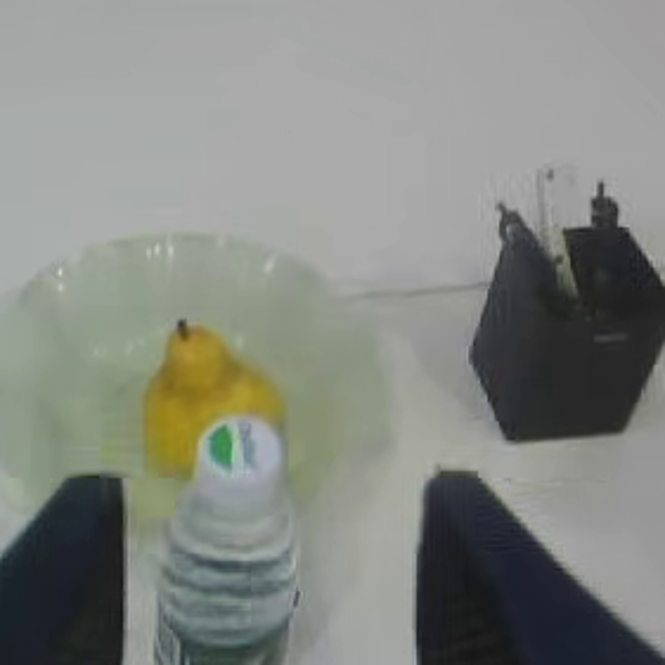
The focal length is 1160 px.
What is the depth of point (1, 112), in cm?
87.4
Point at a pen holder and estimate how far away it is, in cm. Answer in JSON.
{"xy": [564, 360], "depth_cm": 62.1}
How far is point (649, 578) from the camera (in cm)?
60.7
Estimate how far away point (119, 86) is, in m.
0.911
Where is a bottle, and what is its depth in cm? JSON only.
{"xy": [228, 595], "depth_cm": 45.6}
